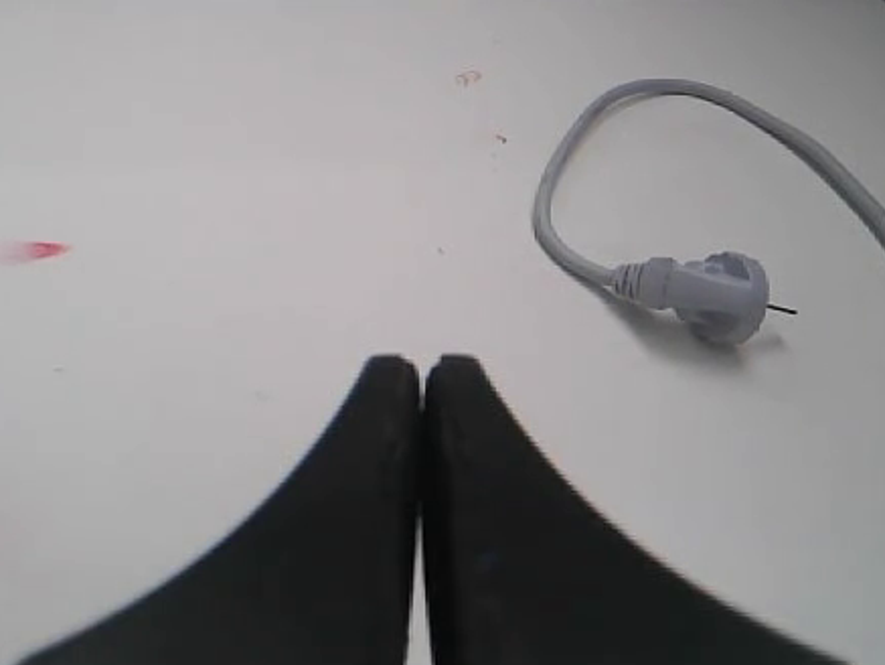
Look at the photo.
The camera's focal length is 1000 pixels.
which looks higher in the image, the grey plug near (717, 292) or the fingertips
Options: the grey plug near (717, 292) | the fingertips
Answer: the grey plug near (717, 292)
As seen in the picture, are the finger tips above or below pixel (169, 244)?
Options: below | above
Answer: below
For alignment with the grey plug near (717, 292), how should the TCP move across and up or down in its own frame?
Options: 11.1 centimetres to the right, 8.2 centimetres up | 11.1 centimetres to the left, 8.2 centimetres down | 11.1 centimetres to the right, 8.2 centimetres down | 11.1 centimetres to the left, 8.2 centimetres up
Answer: 11.1 centimetres to the right, 8.2 centimetres down
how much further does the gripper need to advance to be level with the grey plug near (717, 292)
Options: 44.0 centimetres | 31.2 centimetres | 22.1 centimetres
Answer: 22.1 centimetres
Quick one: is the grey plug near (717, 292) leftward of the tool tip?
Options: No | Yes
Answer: No
